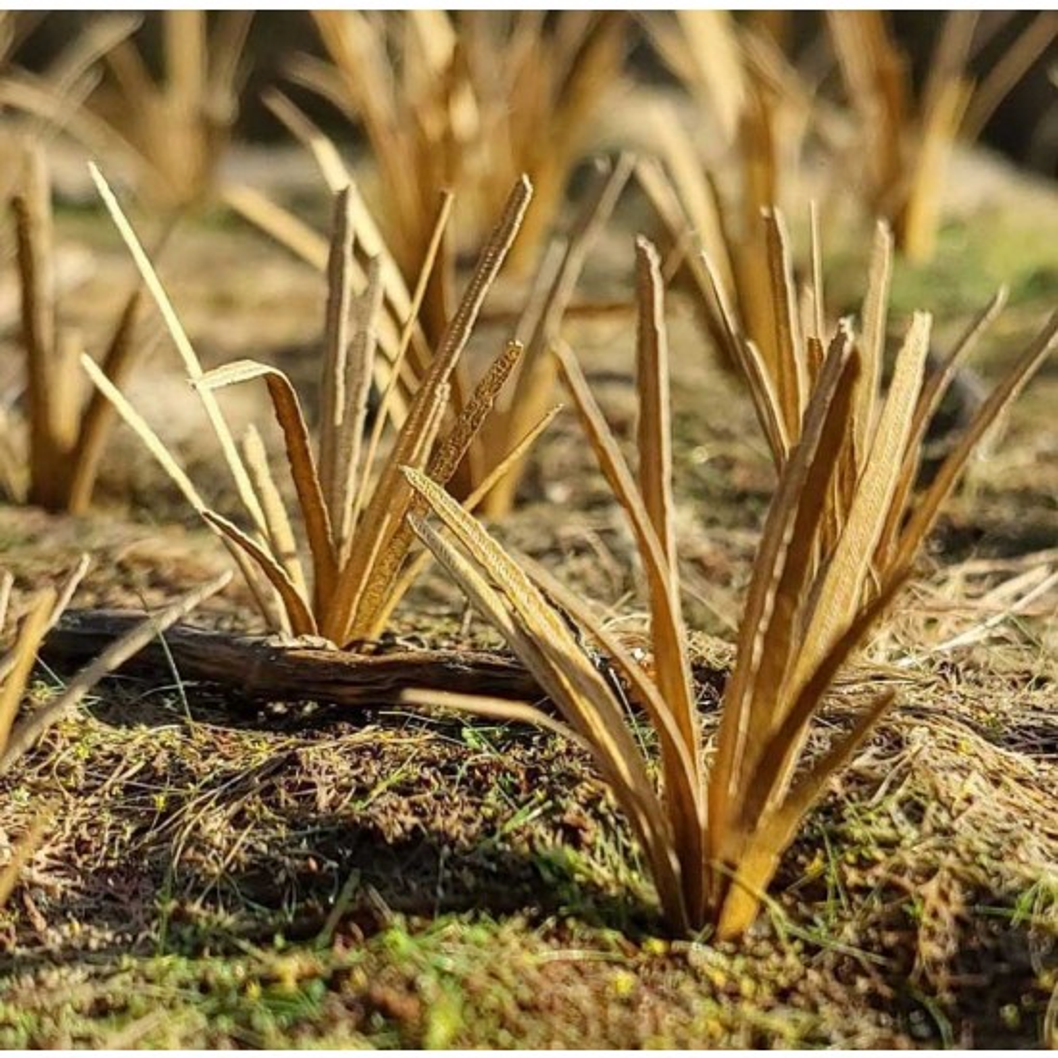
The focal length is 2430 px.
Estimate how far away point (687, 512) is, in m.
0.242
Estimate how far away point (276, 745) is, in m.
0.180
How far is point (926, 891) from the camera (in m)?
0.164
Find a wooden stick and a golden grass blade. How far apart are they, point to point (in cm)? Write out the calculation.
Wooden stick: pixel (295, 662), depth ≈ 18.3 cm
Golden grass blade: pixel (778, 597), depth ≈ 15.7 cm
Gap across the image ≈ 3.4 cm
Depth gap = 18.3 - 15.7 = 2.6 cm
Straight-line distance = √(gap across the image² + depth gap²) = √(3.4² + 2.6²) = 4.3 cm
